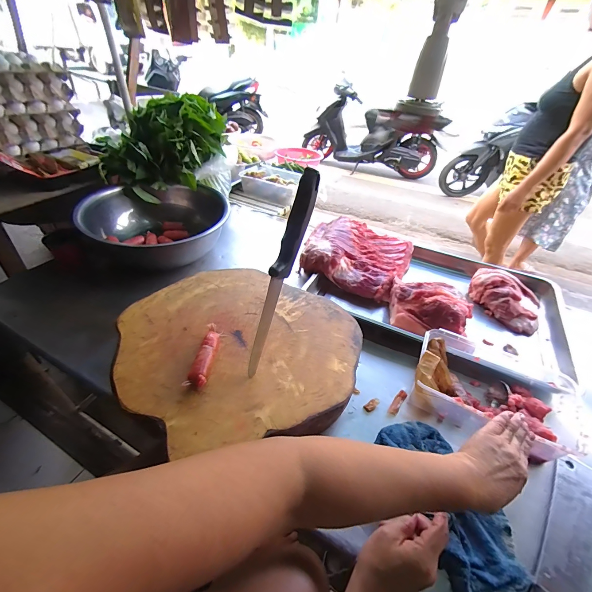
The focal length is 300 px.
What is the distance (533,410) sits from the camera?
1.736ft

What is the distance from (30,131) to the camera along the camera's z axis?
811mm

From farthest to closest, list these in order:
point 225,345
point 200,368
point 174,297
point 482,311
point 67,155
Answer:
point 67,155, point 482,311, point 174,297, point 225,345, point 200,368

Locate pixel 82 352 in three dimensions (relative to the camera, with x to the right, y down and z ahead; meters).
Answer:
(-0.447, 0.118, 0.626)

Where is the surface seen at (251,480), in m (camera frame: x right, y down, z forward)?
(-0.035, 0.146, 0.237)

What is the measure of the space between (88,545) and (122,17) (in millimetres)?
976

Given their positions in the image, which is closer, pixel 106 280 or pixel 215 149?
pixel 106 280

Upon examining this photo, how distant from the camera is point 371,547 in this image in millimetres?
370

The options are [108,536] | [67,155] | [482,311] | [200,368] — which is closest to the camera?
[108,536]

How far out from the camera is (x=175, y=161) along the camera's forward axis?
872mm

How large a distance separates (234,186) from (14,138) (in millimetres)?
647

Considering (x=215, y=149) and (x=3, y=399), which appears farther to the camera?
(x=3, y=399)

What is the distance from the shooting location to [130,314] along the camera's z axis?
0.555 m

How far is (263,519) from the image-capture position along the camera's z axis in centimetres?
23.6

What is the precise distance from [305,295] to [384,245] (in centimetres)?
36.2

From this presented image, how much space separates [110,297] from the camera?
30.98 inches

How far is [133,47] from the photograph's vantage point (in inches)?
44.56

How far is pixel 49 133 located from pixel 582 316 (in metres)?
1.557

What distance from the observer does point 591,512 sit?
0.441 meters

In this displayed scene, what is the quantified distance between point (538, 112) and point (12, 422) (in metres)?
2.490

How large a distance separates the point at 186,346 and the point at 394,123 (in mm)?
534

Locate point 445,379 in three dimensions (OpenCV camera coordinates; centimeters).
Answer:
(28.1, 15.6, 56.1)
